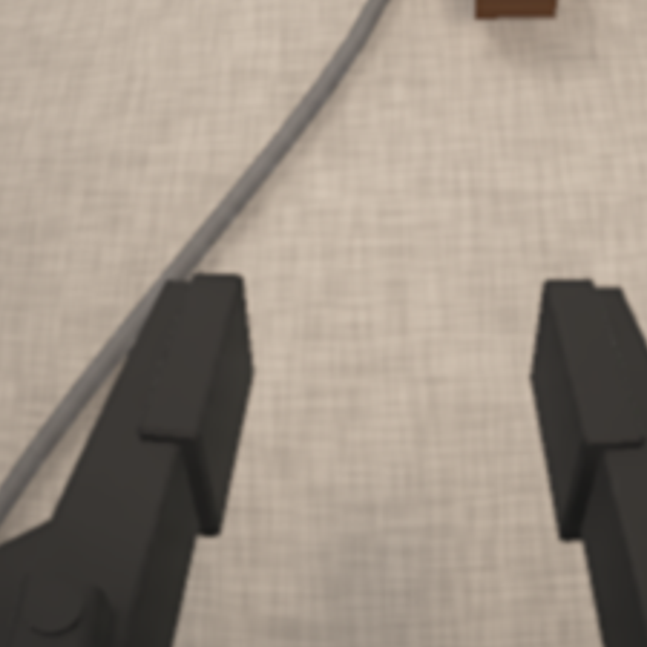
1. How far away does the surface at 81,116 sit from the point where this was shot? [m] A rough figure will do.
About 0.22 m
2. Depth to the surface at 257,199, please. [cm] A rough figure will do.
About 21 cm
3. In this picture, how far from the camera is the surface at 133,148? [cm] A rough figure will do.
About 22 cm
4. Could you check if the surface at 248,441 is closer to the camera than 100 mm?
No
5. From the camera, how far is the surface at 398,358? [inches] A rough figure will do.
About 8 in
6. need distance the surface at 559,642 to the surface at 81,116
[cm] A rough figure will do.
About 18 cm
